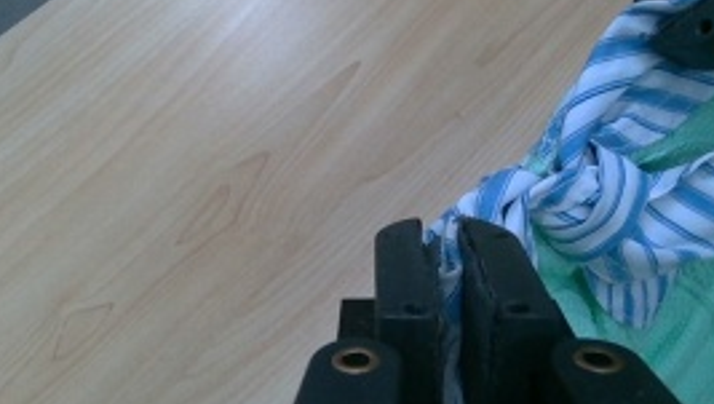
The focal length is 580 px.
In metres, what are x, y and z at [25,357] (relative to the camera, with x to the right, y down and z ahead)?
(-0.140, 0.066, 0.247)

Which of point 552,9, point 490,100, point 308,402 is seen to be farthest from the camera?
point 552,9

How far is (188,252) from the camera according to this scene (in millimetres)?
264

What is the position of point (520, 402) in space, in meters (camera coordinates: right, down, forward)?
(0.022, 0.027, 0.075)

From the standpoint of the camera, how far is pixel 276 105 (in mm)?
303

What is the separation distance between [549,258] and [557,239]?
15 mm

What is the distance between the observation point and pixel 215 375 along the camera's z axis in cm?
23.4

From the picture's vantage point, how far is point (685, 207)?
11.7 centimetres

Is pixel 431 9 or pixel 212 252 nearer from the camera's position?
pixel 212 252

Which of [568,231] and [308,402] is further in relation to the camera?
[568,231]

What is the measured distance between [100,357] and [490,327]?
216mm

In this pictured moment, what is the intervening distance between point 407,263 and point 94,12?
332mm

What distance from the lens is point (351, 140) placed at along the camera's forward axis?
287 mm

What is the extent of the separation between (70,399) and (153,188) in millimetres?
101

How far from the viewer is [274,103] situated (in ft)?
0.998

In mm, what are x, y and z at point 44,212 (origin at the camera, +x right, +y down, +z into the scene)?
(-150, 5, 284)

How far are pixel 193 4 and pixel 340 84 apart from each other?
0.361 feet

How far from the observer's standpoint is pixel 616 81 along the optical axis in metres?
0.113

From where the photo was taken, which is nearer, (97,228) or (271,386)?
(271,386)

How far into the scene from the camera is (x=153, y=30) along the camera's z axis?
340 millimetres

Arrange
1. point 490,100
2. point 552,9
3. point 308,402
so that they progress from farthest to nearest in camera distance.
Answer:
point 552,9
point 490,100
point 308,402

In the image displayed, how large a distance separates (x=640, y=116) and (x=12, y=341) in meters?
0.257

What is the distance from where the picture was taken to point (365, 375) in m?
0.067
